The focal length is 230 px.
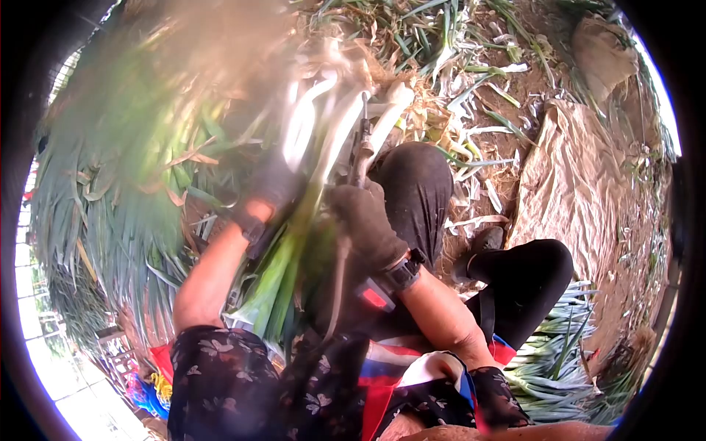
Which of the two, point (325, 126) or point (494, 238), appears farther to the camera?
point (494, 238)

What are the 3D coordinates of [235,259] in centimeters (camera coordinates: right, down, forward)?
(-16.0, 6.5, 30.3)

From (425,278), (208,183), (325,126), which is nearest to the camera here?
(425,278)

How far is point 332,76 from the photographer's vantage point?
15.34 inches

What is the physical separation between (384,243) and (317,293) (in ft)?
0.64

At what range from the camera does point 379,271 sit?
0.28 meters

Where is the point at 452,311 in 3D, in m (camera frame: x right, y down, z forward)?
(0.155, 0.137, 0.271)

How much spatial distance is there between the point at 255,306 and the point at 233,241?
0.352 feet

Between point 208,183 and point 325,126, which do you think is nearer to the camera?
point 325,126

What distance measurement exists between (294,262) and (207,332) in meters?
0.19

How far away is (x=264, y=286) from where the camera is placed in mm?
316

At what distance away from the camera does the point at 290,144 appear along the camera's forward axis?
1.296 ft

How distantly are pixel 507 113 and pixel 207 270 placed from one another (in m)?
1.08

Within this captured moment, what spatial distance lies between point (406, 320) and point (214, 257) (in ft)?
0.97

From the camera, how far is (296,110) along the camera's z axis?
0.39 metres

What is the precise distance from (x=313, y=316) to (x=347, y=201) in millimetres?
238

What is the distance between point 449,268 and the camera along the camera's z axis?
2.333ft

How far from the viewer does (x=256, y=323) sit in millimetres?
324

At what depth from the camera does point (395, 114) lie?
398mm

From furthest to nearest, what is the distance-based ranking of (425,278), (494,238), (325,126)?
1. (494,238)
2. (325,126)
3. (425,278)

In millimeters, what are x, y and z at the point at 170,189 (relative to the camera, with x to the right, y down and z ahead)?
(-373, -54, 379)

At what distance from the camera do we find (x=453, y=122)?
0.71 m
